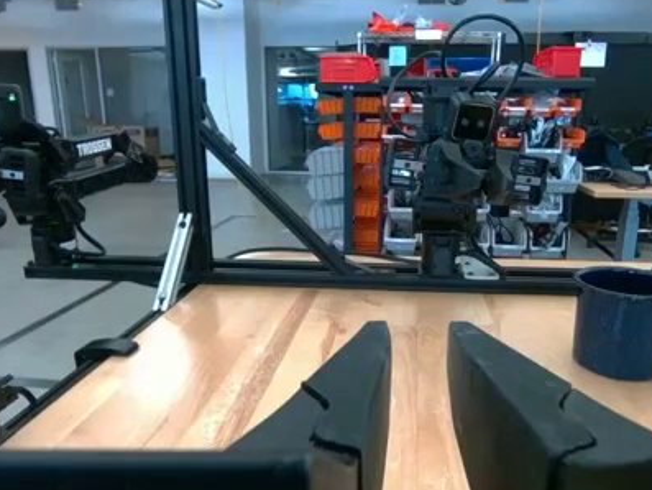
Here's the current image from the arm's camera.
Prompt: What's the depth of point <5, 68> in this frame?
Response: 5392 millimeters.

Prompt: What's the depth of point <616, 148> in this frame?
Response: 2277 millimeters.

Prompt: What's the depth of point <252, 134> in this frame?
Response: 5532 millimeters.

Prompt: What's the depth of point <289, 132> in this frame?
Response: 5488 millimeters.

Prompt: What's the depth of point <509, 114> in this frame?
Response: 2048 millimeters.

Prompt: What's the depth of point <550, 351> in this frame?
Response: 556 millimeters.

